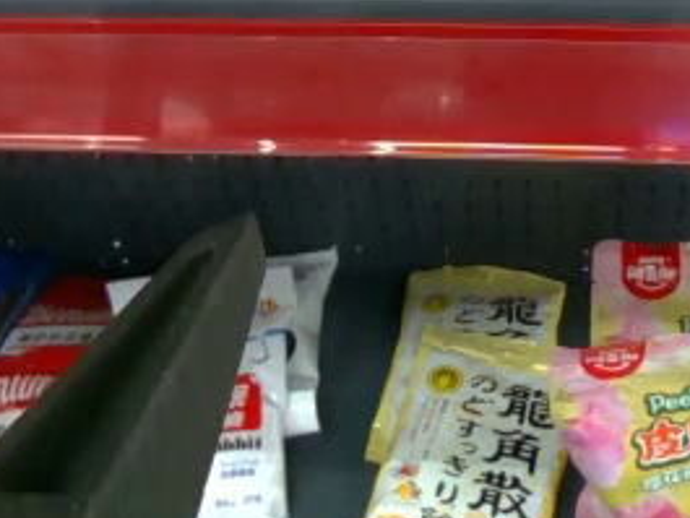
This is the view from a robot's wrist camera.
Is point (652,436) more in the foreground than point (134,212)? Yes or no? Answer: yes
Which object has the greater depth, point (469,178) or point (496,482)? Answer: point (469,178)
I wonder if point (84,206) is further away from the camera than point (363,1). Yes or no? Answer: yes
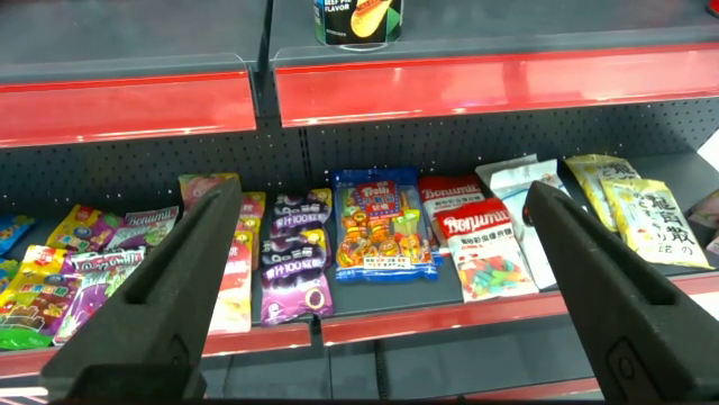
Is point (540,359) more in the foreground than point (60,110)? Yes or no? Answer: no
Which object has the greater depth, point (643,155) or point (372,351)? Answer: point (643,155)
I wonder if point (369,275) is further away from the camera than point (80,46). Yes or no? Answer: yes
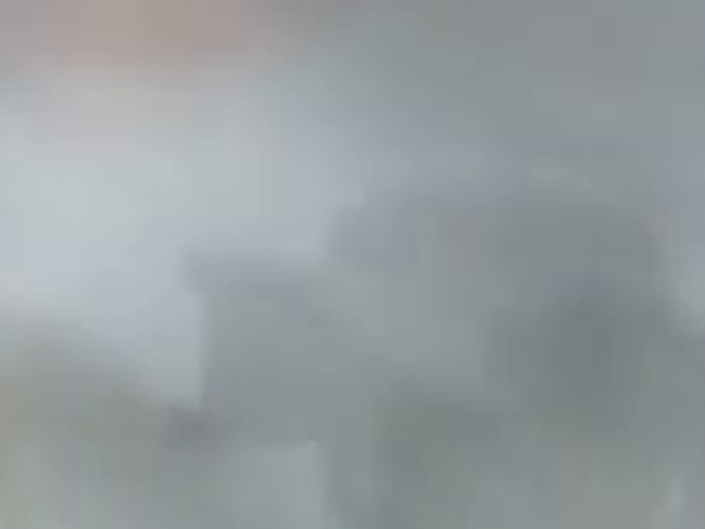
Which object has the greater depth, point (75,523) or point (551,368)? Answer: point (551,368)
